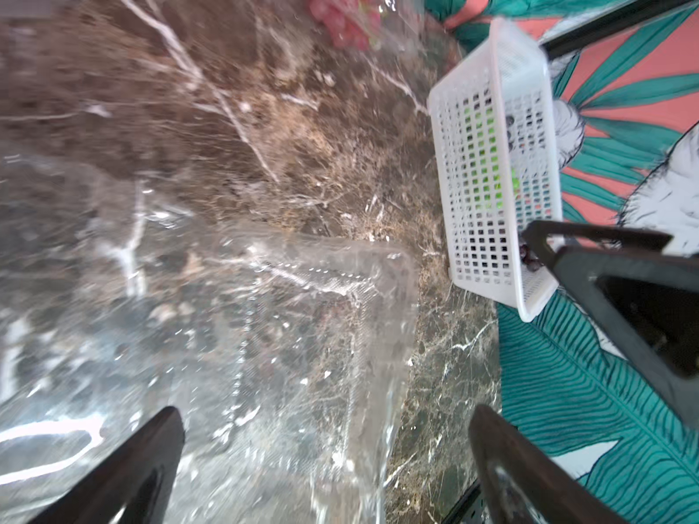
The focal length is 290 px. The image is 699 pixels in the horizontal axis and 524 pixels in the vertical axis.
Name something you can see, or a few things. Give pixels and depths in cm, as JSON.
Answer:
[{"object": "flat container", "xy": [274, 317], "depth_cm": 24.5}]

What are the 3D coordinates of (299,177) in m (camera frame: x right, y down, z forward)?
(-0.047, -0.074, 0.266)

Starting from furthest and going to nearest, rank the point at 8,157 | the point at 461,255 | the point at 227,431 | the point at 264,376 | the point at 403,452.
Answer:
1. the point at 461,255
2. the point at 403,452
3. the point at 264,376
4. the point at 227,431
5. the point at 8,157

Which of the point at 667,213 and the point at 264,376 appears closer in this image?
the point at 264,376

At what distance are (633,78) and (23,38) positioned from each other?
790mm

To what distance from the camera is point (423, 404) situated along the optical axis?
41.4 centimetres

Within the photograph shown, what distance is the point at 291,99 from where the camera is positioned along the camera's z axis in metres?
0.259

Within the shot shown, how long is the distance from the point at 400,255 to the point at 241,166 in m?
0.226

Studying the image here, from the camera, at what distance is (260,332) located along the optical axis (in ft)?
0.773

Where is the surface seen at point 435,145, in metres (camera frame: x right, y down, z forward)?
(0.124, -0.162, 0.443)

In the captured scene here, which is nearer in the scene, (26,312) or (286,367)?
(26,312)

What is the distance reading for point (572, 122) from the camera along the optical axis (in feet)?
1.963

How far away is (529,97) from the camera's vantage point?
528 millimetres

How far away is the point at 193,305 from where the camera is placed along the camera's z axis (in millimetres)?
197

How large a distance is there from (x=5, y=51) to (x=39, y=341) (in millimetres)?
141

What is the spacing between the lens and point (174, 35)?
0.188 metres

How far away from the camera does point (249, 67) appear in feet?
0.753
